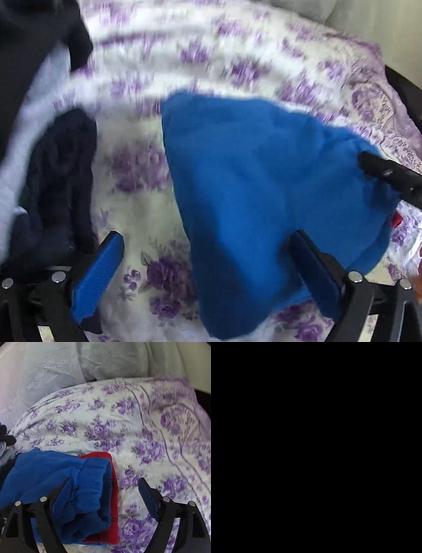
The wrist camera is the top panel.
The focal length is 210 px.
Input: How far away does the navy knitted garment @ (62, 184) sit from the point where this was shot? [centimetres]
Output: The distance between the lens and the navy knitted garment @ (62, 184) is 11.3 centimetres.
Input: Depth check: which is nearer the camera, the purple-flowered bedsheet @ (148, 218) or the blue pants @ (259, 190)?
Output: In the depth comparison of the purple-flowered bedsheet @ (148, 218) and the blue pants @ (259, 190), the closer one is the blue pants.
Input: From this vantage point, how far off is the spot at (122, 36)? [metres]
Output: The depth of the spot at (122, 36) is 0.214 metres.
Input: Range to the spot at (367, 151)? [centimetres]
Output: The z-distance from the camera to the spot at (367, 151) is 14.8 centimetres.
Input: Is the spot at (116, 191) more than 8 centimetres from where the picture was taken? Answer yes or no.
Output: yes
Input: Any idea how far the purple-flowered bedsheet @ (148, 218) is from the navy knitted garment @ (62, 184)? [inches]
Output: The Euclidean distance from the purple-flowered bedsheet @ (148, 218) to the navy knitted garment @ (62, 184) measures 2.5 inches.
